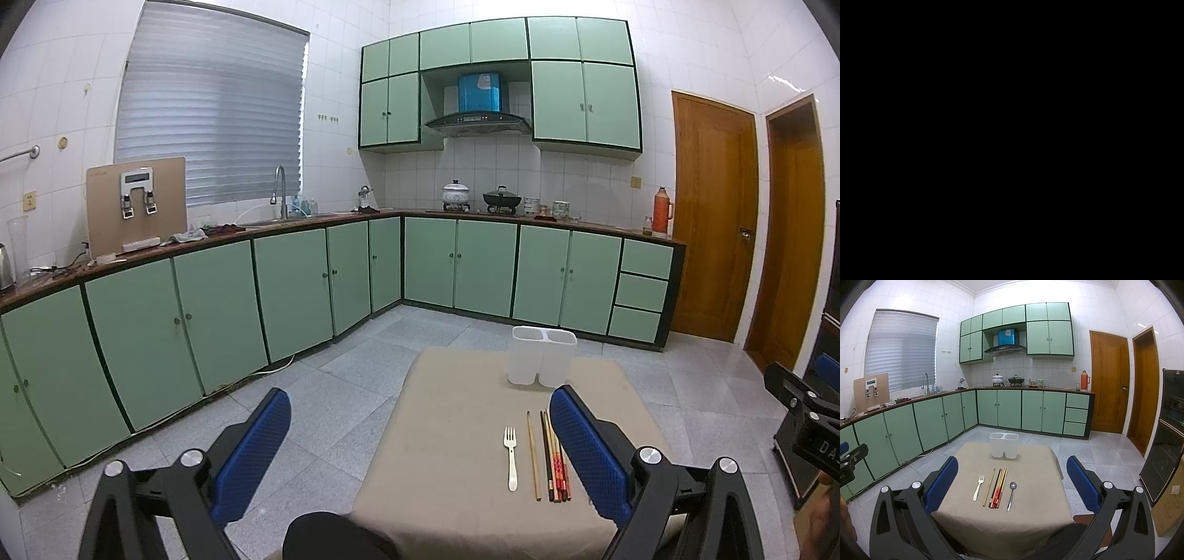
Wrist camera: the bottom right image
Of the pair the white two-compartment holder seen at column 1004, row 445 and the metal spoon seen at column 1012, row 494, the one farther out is the white two-compartment holder.
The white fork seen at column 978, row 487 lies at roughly 0.49 metres from the camera.
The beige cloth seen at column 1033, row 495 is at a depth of 0.45 metres.
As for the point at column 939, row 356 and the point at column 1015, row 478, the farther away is the point at column 939, row 356.
